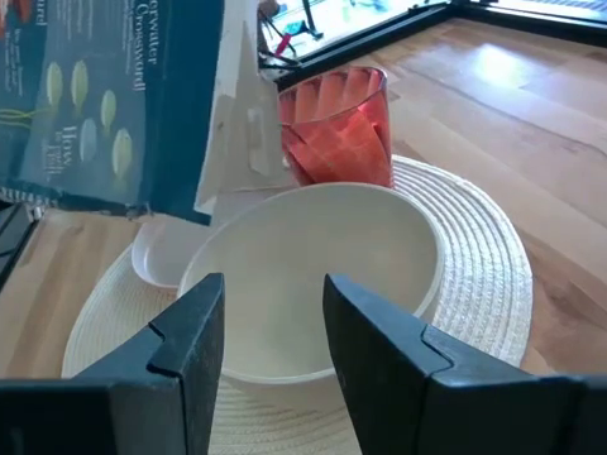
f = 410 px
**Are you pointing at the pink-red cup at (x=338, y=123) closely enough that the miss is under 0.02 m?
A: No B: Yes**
A

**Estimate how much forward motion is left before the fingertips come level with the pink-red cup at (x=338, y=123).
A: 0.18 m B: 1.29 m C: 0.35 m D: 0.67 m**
A

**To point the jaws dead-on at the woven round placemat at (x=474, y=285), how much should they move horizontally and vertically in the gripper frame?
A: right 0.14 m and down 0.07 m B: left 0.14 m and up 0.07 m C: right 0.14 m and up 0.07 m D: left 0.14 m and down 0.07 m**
A

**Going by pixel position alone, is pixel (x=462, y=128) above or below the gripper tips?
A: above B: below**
A

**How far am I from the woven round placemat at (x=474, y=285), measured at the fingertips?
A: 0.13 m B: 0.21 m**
B

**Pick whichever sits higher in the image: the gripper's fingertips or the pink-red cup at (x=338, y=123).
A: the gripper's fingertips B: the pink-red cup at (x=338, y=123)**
B

